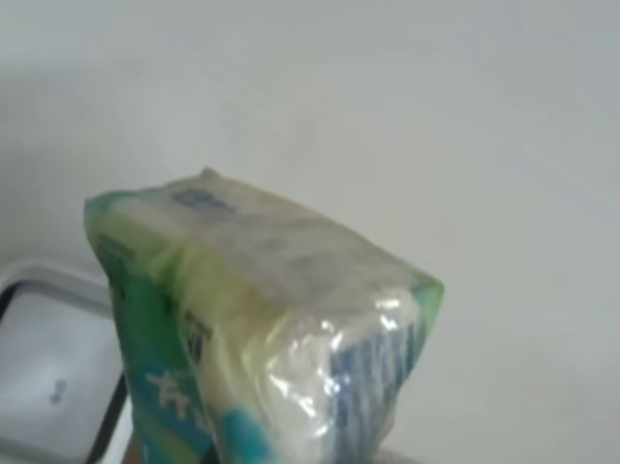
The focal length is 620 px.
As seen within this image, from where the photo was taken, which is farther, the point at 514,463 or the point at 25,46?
the point at 514,463

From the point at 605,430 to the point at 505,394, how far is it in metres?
0.056

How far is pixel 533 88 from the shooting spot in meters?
0.223

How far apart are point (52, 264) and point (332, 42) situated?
6.90 inches

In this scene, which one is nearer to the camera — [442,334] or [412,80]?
[412,80]

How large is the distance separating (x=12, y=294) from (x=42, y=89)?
98mm

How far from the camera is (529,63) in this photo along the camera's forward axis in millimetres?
218

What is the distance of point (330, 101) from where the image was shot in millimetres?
244

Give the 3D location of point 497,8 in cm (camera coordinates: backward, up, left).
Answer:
(-20.9, 7.4, -6.2)

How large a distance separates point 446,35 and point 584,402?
0.684 ft

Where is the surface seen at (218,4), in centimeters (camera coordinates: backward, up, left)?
(-23.0, 8.5, 3.4)

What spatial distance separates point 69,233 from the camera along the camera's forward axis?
32.9 cm

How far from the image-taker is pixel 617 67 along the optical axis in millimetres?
213

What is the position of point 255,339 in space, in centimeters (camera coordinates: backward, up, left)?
(-6.8, -1.2, 0.6)

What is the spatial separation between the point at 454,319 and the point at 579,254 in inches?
2.64

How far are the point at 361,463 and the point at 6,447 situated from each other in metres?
0.238

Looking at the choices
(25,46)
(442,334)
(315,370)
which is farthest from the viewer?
(442,334)

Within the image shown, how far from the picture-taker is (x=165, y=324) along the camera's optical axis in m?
0.085

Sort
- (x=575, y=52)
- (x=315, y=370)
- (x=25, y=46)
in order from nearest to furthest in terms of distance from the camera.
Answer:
(x=315, y=370) → (x=575, y=52) → (x=25, y=46)

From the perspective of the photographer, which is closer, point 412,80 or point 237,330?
point 237,330

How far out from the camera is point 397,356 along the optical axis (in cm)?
7.8

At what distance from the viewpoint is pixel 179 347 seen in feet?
0.278

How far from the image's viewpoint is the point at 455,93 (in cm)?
23.0
